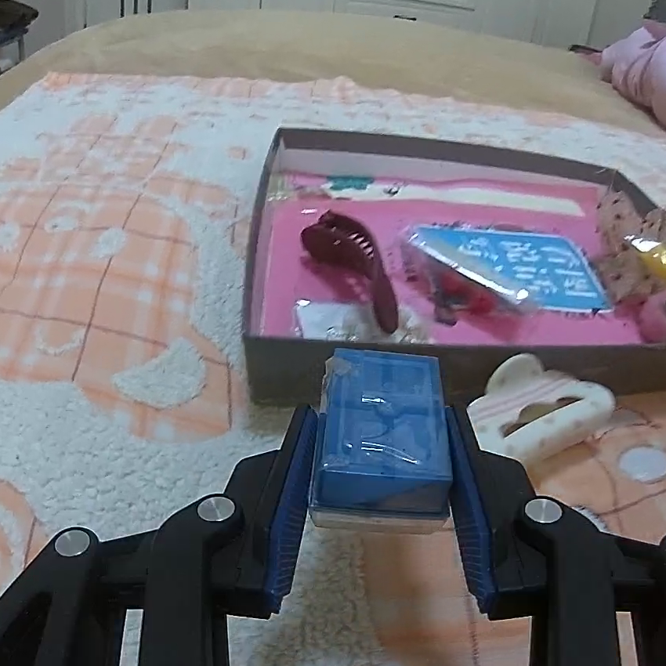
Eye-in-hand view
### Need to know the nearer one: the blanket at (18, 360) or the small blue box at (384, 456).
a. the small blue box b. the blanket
a

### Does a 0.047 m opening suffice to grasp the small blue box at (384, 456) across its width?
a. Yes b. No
a

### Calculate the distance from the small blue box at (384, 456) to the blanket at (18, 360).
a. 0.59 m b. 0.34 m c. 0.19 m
c

